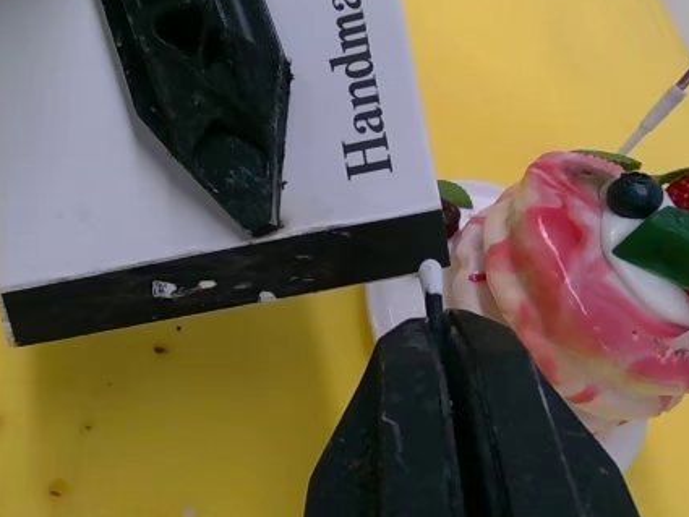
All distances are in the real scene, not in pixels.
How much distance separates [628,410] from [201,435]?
120 mm

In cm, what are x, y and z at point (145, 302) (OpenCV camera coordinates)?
(-3.5, 0.8, 11.6)

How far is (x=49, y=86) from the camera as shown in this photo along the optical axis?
0.119m

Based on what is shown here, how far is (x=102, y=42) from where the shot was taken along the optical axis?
0.396ft

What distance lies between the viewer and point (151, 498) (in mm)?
159

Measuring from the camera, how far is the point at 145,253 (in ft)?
0.364

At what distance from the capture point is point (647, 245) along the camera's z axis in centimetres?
16.6

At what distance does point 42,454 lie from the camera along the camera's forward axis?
6.06 inches

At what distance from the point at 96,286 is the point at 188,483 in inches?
2.88

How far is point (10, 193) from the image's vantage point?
11.5 centimetres

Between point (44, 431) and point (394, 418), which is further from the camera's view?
point (44, 431)

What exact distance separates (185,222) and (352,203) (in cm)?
2.9

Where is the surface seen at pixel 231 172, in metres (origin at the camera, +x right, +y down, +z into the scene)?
(-0.019, -0.014, 0.108)

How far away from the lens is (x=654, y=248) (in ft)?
0.542

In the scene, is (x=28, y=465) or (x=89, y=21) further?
(x=28, y=465)

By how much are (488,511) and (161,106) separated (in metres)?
0.084

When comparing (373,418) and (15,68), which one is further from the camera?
(15,68)

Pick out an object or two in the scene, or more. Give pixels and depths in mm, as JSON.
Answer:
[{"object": "match", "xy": [430, 287], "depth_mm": 111}]
